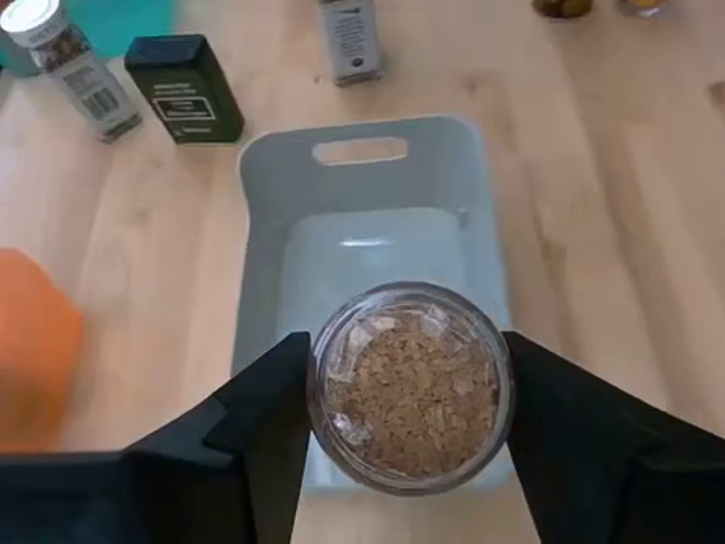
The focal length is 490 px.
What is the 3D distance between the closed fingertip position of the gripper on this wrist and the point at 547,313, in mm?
213

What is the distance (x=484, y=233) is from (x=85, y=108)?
1.088 feet

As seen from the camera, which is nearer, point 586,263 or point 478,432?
point 478,432

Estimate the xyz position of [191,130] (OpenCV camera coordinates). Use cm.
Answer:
(-13.7, -11.3, 38.9)

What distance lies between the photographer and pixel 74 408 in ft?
1.013

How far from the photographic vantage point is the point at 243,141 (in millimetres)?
400

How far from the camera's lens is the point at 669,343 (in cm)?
27.8

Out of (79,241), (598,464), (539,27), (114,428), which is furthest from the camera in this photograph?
(539,27)

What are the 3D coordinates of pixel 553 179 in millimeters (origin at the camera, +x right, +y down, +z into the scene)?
(132, -64, 341)

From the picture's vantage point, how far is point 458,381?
8.1cm

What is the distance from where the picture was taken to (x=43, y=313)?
0.298 meters

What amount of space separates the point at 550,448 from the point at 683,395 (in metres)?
0.237

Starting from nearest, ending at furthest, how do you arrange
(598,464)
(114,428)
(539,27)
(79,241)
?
(598,464) < (114,428) < (79,241) < (539,27)

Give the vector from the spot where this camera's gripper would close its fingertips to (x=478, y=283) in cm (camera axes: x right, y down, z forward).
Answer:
(5.7, -1.4, 16.9)

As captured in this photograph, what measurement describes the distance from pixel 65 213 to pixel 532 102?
1.243 ft

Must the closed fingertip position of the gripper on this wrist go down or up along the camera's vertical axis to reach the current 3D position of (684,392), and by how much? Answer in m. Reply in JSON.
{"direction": "down", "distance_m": 0.045}

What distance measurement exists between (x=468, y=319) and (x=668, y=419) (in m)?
0.032

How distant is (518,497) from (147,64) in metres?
0.356

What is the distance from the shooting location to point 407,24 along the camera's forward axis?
1.438ft

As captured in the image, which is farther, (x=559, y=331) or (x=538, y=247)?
(x=538, y=247)

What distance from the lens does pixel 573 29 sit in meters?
0.407

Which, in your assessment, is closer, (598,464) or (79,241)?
(598,464)

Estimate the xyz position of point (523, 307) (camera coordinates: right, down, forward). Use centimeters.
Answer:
(9.8, 2.2, 30.0)

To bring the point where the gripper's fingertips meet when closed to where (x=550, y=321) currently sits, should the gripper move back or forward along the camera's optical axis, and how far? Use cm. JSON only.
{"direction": "forward", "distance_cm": 18.4}

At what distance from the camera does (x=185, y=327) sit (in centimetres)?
32.6

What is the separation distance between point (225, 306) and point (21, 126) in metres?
0.299

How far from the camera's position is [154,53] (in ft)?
1.101
